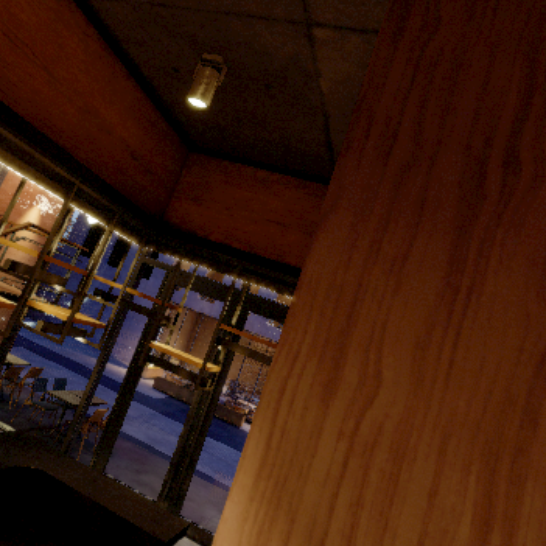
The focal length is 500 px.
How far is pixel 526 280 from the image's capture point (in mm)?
1533

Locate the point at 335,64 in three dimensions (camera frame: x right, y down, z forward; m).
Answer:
(0.36, -1.24, 2.82)

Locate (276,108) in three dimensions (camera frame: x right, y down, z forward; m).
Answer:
(0.02, -1.25, 3.61)

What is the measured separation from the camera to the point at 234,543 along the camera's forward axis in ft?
5.04

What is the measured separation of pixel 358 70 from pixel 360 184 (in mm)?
1467

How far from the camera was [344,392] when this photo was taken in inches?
61.4

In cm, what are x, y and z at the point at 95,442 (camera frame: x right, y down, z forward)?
(-332, 305, 954)

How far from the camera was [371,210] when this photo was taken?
165 cm

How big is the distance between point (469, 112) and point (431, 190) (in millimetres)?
300

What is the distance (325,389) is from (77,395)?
9496 millimetres

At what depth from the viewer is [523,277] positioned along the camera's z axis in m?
1.54

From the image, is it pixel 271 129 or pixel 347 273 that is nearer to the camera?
pixel 347 273

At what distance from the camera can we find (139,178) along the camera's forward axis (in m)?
4.33

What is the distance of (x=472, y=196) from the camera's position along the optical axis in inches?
63.0

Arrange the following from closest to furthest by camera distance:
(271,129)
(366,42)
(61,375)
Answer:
(366,42) < (271,129) < (61,375)

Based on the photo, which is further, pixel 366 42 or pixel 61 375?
pixel 61 375

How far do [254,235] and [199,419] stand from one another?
446 centimetres

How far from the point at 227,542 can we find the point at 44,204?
1175cm

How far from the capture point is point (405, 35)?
1.74m

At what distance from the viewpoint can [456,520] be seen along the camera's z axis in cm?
146

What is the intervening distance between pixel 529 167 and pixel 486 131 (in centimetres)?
17

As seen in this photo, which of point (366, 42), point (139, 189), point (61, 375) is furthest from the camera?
point (61, 375)

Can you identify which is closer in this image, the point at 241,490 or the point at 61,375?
the point at 241,490
